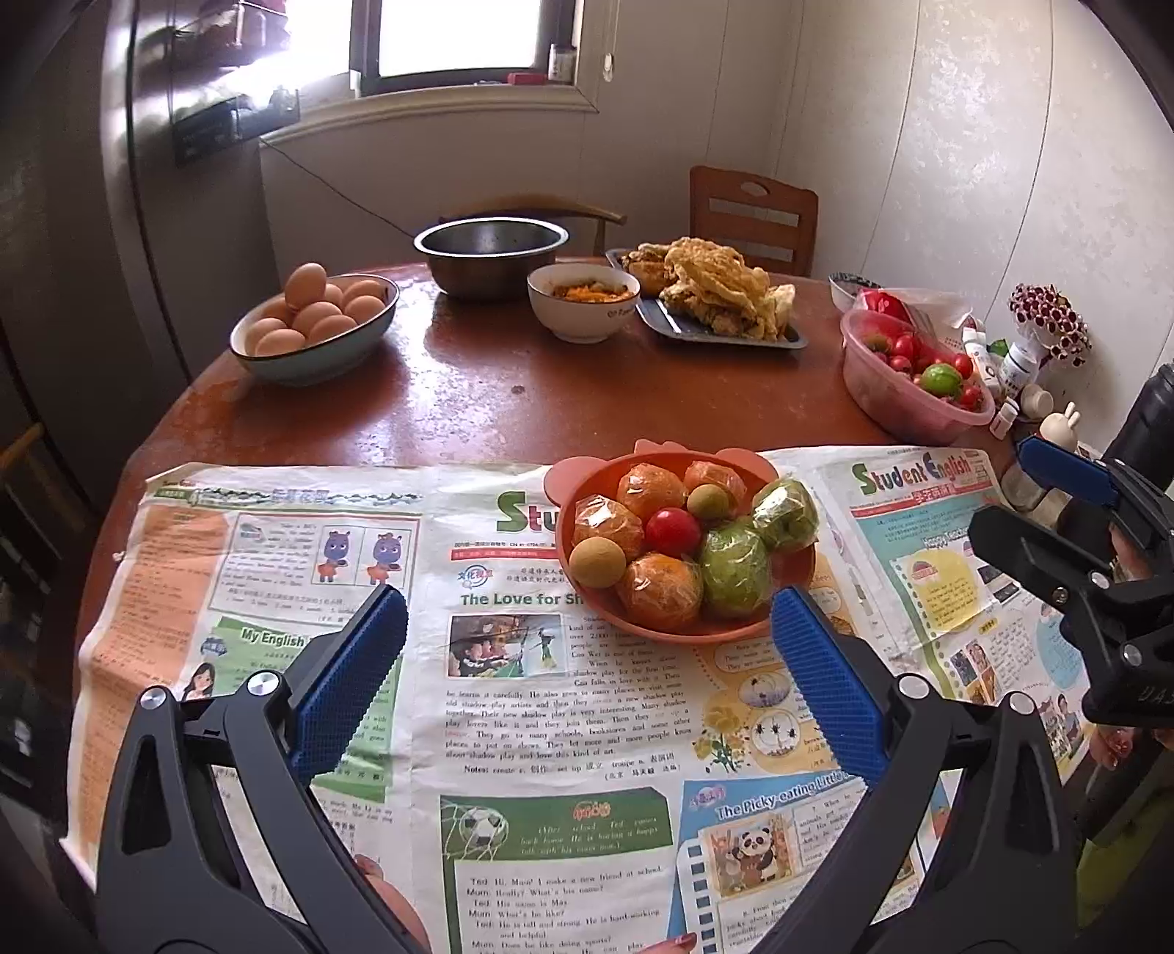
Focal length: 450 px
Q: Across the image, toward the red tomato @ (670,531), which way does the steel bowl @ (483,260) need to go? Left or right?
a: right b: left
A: a
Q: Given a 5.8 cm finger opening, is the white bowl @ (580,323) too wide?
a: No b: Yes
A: b
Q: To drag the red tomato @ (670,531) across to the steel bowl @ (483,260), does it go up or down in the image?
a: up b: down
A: a
